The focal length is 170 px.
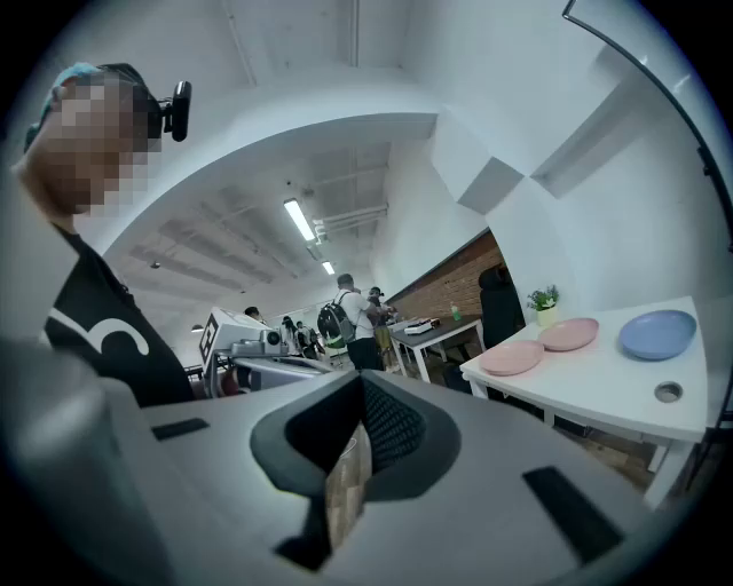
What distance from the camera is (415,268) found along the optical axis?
259.1 cm

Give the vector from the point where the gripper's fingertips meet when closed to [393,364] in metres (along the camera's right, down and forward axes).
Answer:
(0.534, 1.415, 3.096)

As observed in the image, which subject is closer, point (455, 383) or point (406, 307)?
point (455, 383)

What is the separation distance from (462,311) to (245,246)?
4.215 metres

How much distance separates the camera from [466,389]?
932mm

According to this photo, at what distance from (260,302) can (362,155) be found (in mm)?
5061

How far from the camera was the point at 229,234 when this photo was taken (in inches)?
109.38

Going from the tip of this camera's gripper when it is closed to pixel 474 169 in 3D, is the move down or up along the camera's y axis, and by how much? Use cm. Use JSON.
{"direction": "up", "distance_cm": 69.6}

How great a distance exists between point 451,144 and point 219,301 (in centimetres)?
703.8

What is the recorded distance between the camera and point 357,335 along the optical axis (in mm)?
1640

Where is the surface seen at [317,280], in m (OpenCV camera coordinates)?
(-1.565, -0.269, 5.479)

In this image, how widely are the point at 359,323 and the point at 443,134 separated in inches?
64.61

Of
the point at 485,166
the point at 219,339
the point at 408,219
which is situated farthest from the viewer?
the point at 408,219

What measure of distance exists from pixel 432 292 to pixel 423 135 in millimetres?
2058

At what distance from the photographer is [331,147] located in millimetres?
904

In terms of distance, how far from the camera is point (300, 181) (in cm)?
227.2

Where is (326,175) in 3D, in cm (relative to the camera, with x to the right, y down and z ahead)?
(-58.0, -168.1, 226.7)

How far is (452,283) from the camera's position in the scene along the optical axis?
1940mm

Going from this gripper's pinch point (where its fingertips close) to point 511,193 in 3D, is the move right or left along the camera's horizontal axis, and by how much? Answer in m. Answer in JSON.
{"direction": "right", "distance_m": 0.799}

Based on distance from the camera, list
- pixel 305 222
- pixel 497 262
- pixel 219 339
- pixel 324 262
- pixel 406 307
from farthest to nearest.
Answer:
1. pixel 324 262
2. pixel 406 307
3. pixel 305 222
4. pixel 497 262
5. pixel 219 339

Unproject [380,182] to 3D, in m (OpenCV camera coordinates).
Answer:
(0.238, -1.757, 2.587)

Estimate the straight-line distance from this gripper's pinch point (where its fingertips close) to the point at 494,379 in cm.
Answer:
62.3

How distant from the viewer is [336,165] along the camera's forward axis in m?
2.116

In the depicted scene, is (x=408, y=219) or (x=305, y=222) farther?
(x=305, y=222)

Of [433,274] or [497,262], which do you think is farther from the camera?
[433,274]

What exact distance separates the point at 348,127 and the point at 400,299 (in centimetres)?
393.9

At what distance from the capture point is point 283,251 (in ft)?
13.555
